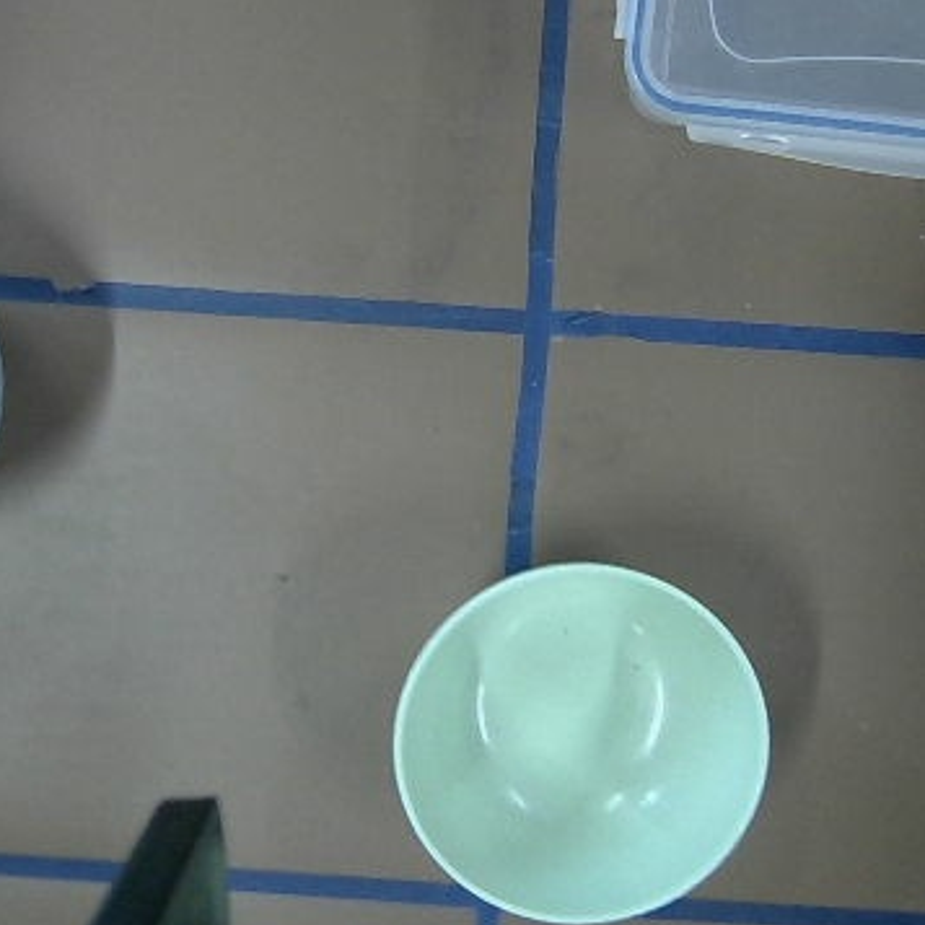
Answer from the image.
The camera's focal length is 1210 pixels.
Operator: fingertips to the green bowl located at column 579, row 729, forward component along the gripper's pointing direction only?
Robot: 12.1 in
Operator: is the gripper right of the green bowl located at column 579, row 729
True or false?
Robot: false
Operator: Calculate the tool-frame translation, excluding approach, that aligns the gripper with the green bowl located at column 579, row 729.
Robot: right by 0.9 in, down by 4.5 in
